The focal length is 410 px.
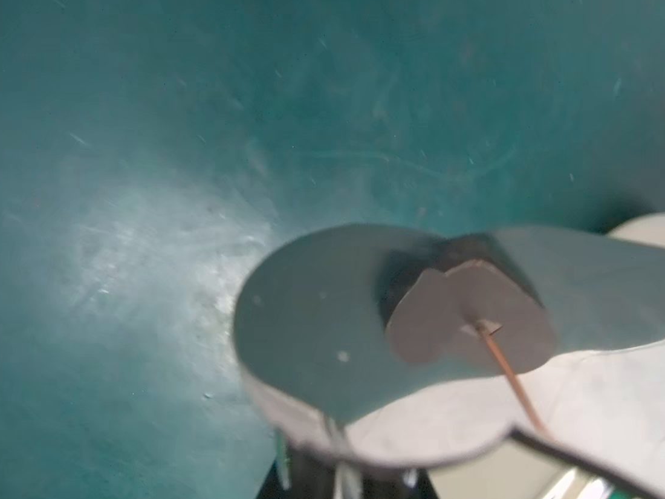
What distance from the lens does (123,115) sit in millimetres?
168

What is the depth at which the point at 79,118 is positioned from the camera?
0.17 metres

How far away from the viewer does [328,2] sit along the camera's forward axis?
16.5 centimetres

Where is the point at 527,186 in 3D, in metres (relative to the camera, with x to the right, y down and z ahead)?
(0.104, -0.031, 0.214)

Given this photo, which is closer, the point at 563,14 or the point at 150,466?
the point at 563,14

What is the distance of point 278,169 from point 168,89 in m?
0.05

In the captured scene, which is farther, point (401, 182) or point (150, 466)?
point (150, 466)

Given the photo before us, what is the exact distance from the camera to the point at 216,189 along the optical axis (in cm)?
18.6

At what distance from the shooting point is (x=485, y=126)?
19.7cm

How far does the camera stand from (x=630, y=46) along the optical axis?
0.636 feet

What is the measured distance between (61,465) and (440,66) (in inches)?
10.89

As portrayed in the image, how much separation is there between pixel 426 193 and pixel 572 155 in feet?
0.27

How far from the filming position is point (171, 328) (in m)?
0.21

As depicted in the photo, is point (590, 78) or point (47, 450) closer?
point (590, 78)

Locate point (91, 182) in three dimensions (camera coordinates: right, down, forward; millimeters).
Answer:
(-101, -27, 175)

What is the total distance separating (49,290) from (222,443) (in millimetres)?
123

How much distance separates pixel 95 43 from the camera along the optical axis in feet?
0.52

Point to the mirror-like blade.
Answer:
(398, 338)
